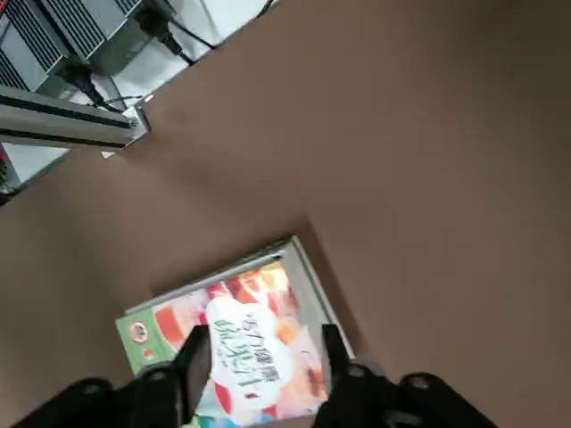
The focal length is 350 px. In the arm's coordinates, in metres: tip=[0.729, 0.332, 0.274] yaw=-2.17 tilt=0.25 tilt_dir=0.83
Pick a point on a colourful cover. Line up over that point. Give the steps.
Colourful cover: pixel (266, 374)
Spot straight below the gripper: (335, 243)
Gap right in the picture: about -0.072 m
Gap up in the picture: about -0.146 m
Picture right, in the arm's axes = (cos(yaw), sin(yaw)) = (cos(-2.17), sin(-2.17)) = (-0.564, -0.826)
Picture up, in the arm's axes = (-sin(yaw), cos(yaw)) = (0.826, -0.564)
Move = gap right * picture right + gap up * picture up = -0.072 * (-0.564, -0.826) + (-0.146) * (0.826, -0.564) = (-0.080, 0.142) m
New position = tip + move = (0.729, 0.332) + (-0.080, 0.142) = (0.649, 0.474) m
Distance to move = sqrt((-0.080)^2 + 0.142^2) = 0.163 m
Lined up before moving (within 0.02 m)? 0.163 >= 0.02, so no
